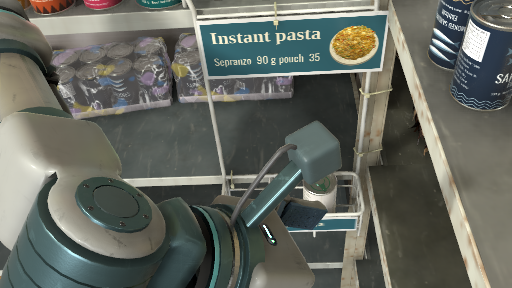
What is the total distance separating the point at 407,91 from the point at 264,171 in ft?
2.32

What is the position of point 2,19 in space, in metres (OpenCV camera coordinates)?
(-0.181, -0.089, 0.346)

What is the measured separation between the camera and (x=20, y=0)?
0.61m

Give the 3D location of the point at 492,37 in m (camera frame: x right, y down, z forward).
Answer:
(0.186, -0.084, 0.383)

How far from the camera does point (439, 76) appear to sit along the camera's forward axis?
0.47 meters

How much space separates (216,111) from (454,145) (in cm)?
58.9

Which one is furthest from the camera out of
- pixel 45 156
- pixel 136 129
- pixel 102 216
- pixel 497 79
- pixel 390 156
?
pixel 136 129

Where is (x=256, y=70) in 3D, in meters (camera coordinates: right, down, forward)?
(0.001, -0.098, 0.647)

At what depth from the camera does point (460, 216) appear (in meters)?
0.36

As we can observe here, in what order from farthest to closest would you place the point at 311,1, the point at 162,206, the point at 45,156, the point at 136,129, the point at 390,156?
the point at 136,129 > the point at 390,156 > the point at 311,1 > the point at 162,206 > the point at 45,156

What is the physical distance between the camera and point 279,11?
588mm

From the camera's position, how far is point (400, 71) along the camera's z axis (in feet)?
3.12

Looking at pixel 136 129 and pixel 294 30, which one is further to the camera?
pixel 136 129

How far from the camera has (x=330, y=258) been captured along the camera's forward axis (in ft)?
3.38

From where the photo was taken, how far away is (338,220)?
2.458 ft

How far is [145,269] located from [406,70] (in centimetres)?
37.5

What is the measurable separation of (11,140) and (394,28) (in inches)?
17.11

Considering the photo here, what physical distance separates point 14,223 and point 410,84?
0.39 meters

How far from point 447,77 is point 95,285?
383mm

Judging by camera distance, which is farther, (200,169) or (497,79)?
(200,169)

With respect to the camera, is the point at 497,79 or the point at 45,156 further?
the point at 497,79

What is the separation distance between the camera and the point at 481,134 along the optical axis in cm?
41.5

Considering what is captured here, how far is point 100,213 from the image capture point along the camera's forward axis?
0.22m
